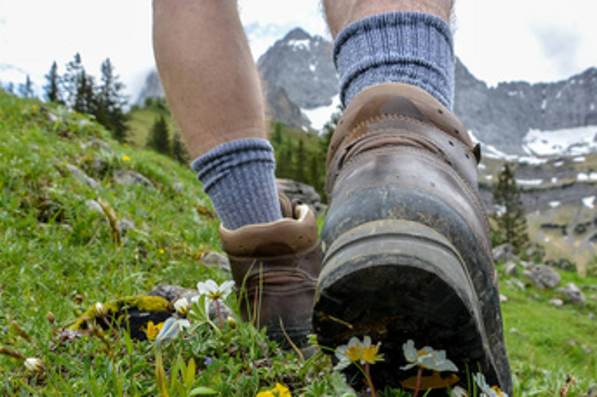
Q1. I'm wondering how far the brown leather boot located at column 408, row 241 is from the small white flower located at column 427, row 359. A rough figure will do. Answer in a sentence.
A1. As the crow flies, the small white flower located at column 427, row 359 to the brown leather boot located at column 408, row 241 is 6 centimetres.

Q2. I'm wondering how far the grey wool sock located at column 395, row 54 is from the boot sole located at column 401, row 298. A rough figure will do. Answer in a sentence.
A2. As the crow flies, the boot sole located at column 401, row 298 to the grey wool sock located at column 395, row 54 is 22 centimetres.

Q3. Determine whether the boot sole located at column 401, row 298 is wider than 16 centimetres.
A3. No

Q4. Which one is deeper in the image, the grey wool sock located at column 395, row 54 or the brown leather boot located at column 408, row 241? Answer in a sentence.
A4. When the brown leather boot located at column 408, row 241 and the grey wool sock located at column 395, row 54 are compared by camera distance, the farther is the grey wool sock.

